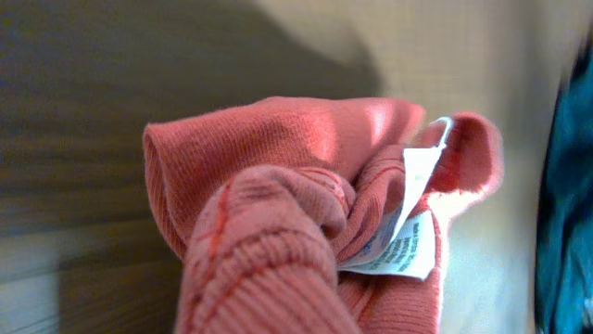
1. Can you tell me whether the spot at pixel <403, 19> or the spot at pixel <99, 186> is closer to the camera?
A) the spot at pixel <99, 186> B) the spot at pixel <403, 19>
A)
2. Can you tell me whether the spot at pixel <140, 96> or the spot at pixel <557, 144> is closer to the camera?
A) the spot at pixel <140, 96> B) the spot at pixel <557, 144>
A)
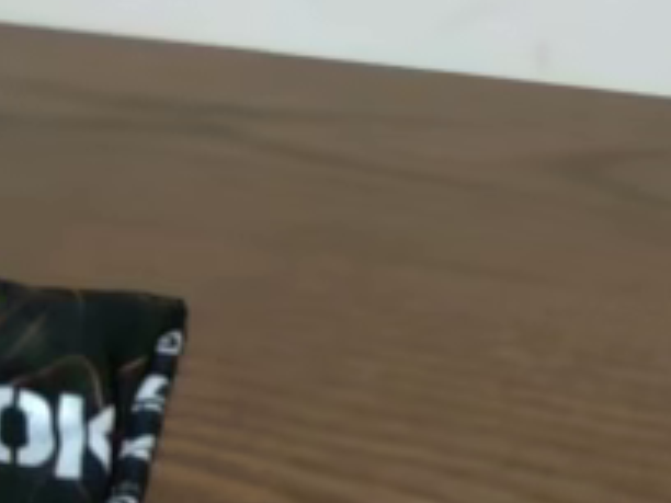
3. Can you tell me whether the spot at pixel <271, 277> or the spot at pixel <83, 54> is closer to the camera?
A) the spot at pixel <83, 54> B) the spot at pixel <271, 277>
B)
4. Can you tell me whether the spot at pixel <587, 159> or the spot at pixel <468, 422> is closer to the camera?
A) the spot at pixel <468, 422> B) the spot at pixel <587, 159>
A)
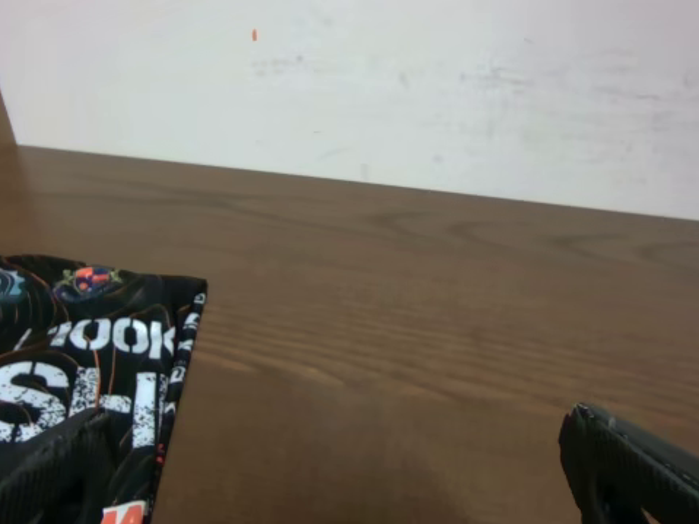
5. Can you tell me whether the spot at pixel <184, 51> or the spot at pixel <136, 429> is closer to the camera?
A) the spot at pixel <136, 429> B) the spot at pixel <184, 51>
A)
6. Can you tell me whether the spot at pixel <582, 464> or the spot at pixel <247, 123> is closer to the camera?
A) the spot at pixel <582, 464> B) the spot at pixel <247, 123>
A)
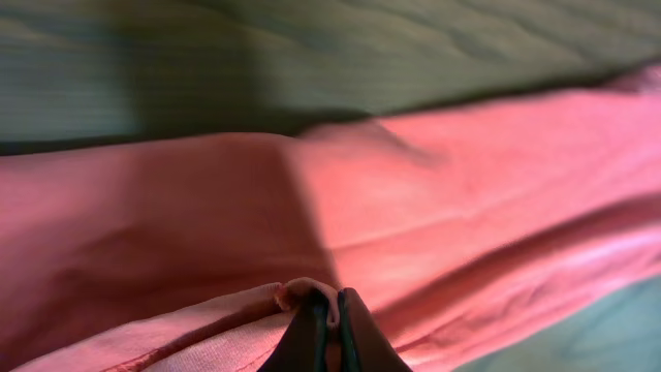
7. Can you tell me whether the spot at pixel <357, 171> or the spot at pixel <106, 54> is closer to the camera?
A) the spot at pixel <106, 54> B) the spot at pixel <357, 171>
A)
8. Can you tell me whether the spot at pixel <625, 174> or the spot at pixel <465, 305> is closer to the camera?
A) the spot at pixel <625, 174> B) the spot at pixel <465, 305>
B)
